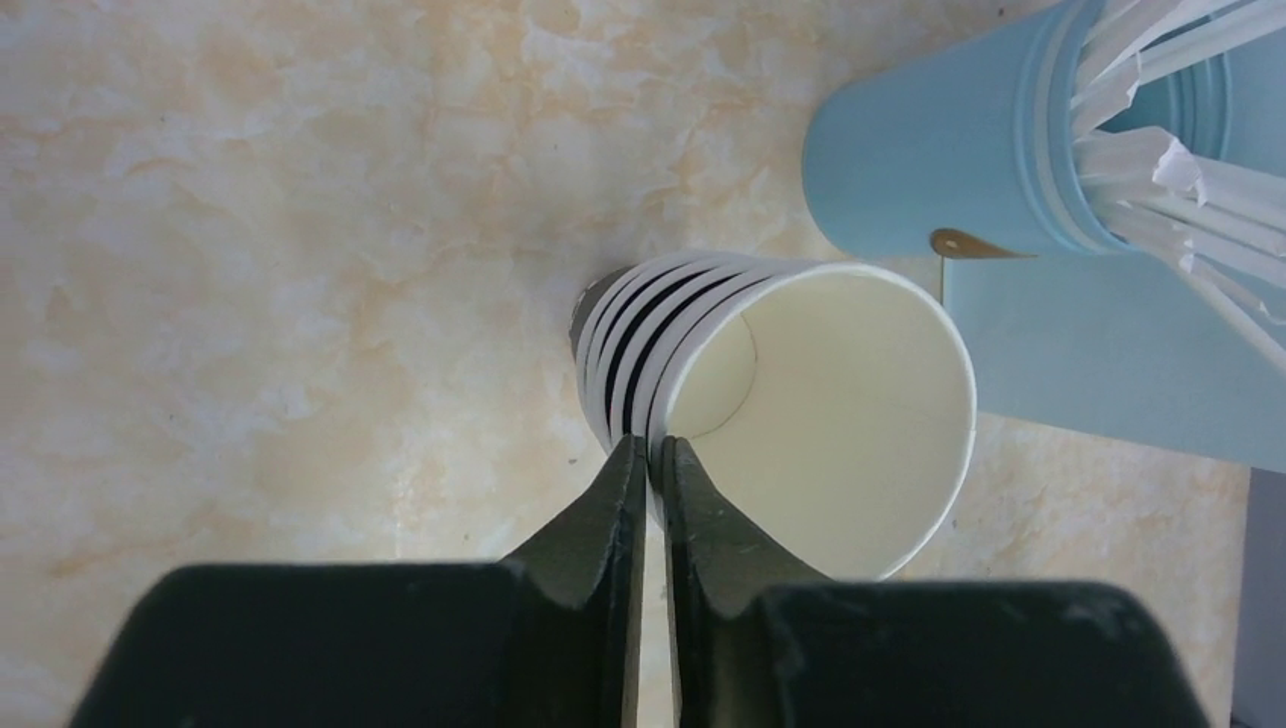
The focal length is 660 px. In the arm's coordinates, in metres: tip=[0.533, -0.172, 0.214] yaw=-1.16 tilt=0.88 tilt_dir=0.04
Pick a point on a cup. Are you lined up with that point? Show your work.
Cup: at (765, 395)
Spot straight below the gripper: (500, 379)
Gap right in the image ≈ 0.068 m
Gap up in the image ≈ 0.004 m
Image right, in the arm's axes = (cos(yaw), sin(yaw)) = (cos(-1.16), sin(-1.16)) = (0.399, -0.917)
Image up, in the arm's axes = (-sin(yaw), cos(yaw)) = (0.917, 0.399)
Move = gap right × image right + gap up × image up = 0.068 × (0.399, -0.917) + 0.004 × (0.917, 0.399) = (0.031, -0.061) m
New position = tip + move = (0.533, -0.172) + (0.031, -0.061) = (0.564, -0.233) m
Length of the move = √(0.031² + (-0.061)²) = 0.068 m
Lined up (within 0.02 m)? 0.068 ≥ 0.02, so no
